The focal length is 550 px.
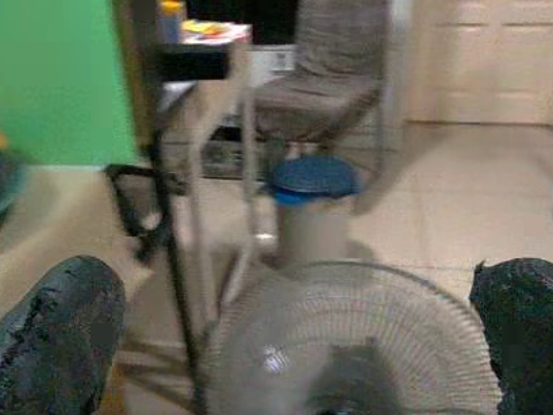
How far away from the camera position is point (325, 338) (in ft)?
2.392

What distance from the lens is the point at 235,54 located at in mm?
1212

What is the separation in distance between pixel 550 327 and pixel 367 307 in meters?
0.648

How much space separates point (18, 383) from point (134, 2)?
0.535 metres

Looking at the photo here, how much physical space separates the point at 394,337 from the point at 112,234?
0.380m

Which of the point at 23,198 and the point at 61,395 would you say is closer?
the point at 61,395

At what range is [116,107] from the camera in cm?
53.1

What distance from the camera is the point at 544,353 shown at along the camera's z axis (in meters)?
0.078

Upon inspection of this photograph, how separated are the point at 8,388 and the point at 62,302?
17mm

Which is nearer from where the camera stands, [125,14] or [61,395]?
[61,395]

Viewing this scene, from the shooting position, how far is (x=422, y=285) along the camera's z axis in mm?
668

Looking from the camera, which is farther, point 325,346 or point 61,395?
point 325,346

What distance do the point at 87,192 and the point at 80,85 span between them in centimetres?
10.3

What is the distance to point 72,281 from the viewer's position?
0.082 m

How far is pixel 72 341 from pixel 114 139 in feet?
1.632

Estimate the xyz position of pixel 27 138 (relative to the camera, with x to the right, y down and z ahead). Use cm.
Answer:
(-25.6, -7.1, 56.0)

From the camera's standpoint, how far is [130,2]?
1.718ft

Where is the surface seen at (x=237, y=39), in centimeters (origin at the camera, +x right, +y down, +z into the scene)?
(-8.5, -36.0, 119.3)

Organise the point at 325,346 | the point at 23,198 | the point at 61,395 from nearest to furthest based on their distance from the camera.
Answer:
the point at 61,395 → the point at 23,198 → the point at 325,346

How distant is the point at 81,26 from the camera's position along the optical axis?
0.500m

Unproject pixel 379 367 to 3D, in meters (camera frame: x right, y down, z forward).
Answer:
(0.135, 0.210, 0.715)

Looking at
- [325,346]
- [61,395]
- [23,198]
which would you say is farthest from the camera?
[325,346]

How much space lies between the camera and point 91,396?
8.0cm
